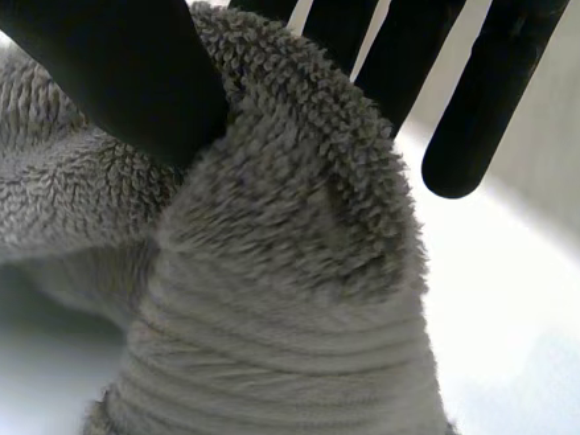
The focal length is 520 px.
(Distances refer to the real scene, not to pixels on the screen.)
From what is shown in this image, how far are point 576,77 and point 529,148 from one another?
3.40 inches

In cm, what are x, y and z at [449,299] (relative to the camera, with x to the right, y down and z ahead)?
(11.7, 5.9, 38.5)

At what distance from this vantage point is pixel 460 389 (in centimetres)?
31.8

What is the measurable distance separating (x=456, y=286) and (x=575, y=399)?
4.21 inches

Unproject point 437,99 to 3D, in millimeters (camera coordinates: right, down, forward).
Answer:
(171, -136, 594)

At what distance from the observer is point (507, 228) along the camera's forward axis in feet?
1.75

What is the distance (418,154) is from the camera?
0.58 meters

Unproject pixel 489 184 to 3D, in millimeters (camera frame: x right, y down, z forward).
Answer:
(228, -38, 592)

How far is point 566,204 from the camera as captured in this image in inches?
21.89

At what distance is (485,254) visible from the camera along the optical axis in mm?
466

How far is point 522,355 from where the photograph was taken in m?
0.37

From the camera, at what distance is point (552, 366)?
0.38 m

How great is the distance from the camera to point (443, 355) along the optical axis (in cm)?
33.5

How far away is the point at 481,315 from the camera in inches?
15.26
